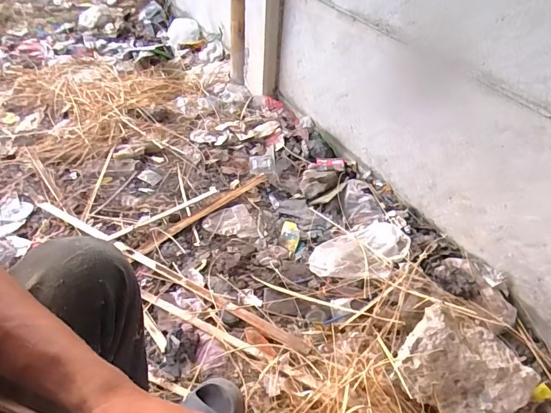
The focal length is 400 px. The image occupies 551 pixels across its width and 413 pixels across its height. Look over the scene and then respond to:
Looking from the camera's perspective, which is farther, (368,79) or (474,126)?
(368,79)

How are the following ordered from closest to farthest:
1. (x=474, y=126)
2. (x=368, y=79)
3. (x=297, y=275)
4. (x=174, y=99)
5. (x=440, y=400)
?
(x=440, y=400) < (x=474, y=126) < (x=297, y=275) < (x=368, y=79) < (x=174, y=99)

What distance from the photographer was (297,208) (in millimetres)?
1180

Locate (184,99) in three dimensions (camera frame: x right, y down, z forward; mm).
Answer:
(-348, -410, 1530)

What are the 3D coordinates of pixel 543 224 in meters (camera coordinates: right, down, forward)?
(0.524, 0.035, 0.813)

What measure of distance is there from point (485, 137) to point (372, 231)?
0.337 meters

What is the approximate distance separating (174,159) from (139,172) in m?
0.121

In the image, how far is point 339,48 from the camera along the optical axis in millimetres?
1163

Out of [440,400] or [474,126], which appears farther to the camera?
[474,126]

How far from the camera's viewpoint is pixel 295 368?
31.44 inches

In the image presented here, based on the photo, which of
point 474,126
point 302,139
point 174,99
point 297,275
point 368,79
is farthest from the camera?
point 174,99

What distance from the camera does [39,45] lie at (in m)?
1.713

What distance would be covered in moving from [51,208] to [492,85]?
110.8cm

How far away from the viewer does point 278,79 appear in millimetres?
1525

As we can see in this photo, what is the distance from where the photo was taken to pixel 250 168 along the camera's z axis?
127.9 cm

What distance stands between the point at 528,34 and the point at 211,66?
125.5 centimetres

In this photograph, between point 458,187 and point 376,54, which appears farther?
point 376,54

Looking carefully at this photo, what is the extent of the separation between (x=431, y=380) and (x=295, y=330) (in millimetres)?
287

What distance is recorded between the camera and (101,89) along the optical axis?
1.417 metres

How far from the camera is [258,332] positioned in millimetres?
866

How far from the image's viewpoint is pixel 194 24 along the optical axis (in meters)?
1.837

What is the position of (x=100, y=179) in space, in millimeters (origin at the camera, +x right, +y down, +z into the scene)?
(-515, -81, 1165)

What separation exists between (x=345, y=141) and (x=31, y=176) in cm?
96.7
